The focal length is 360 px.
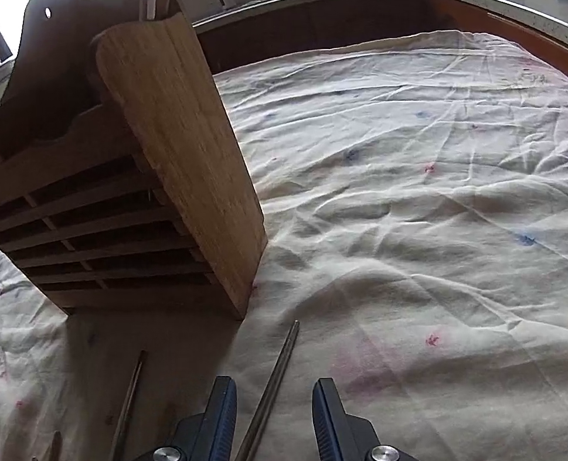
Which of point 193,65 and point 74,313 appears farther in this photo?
point 74,313

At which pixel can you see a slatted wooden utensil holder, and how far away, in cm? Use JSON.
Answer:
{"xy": [123, 197], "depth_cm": 13.0}

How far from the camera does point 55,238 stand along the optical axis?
153mm

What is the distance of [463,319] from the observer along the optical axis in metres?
0.14

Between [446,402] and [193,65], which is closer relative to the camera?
[446,402]

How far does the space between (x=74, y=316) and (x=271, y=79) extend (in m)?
0.33

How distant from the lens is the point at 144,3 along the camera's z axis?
0.375ft

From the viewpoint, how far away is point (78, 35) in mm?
138

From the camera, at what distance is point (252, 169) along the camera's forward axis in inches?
10.61

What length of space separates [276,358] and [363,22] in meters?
1.12

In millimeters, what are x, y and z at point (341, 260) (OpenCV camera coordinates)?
(29, 15, 180)

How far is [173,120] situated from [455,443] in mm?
155

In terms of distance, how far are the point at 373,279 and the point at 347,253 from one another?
0.02 meters

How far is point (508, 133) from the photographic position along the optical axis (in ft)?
0.74

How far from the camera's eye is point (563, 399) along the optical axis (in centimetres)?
9.6

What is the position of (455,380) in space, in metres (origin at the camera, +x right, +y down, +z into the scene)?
(0.067, 0.055, 0.119)

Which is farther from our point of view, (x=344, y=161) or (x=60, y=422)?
(x=344, y=161)

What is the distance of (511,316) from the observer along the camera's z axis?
13.0 cm
